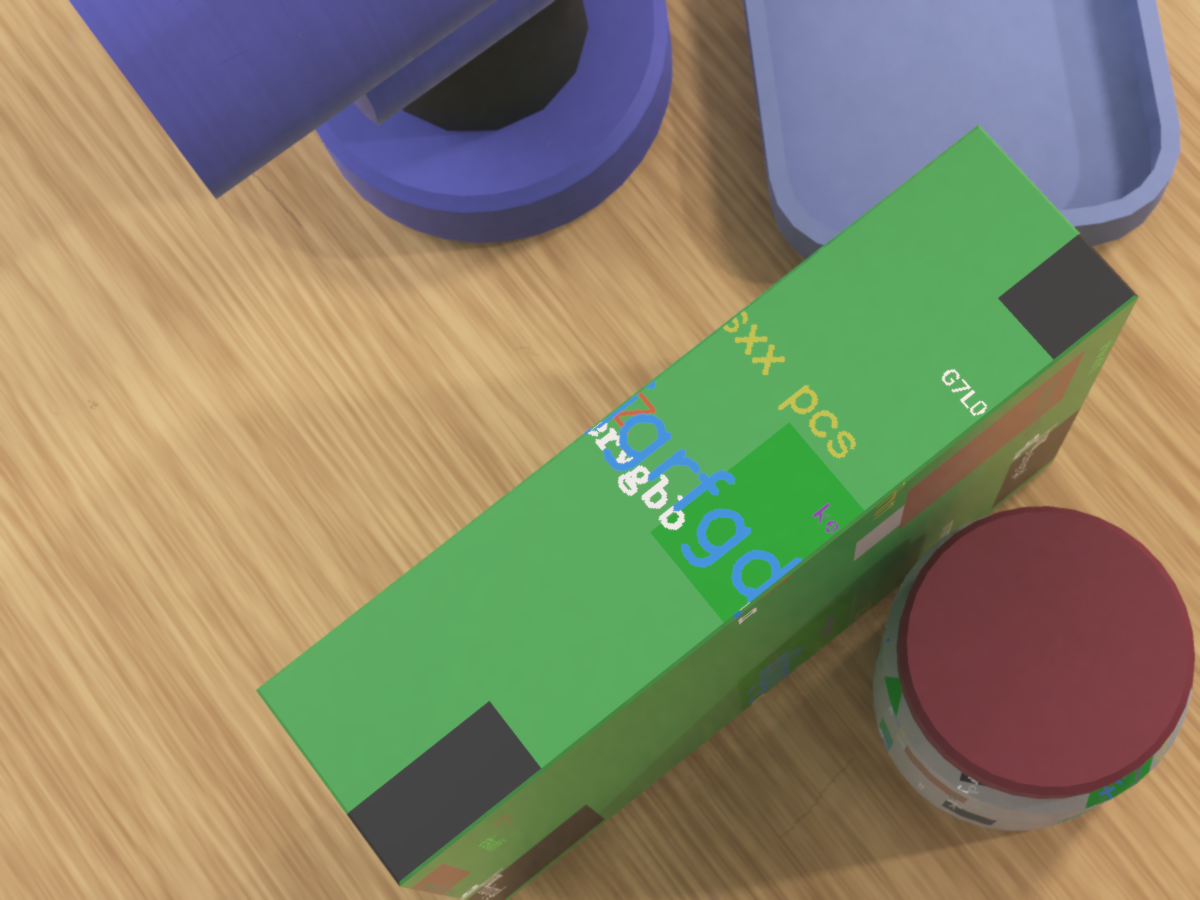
From the viewpoint of this photo, the jar seen at x=1032, y=668 is 0.512m away.
The picture puts the box seen at x=708, y=531 at a depth of 0.460m.
The z-distance from the camera to the spot at pixel x=1042, y=591 is 0.517m.
When the spot at pixel x=880, y=441 and the spot at pixel x=1045, y=185 are compared by distance to the camera, the closer is the spot at pixel x=880, y=441.
Seen from the camera, the spot at pixel x=391, y=311 lies at a depth of 0.653m.
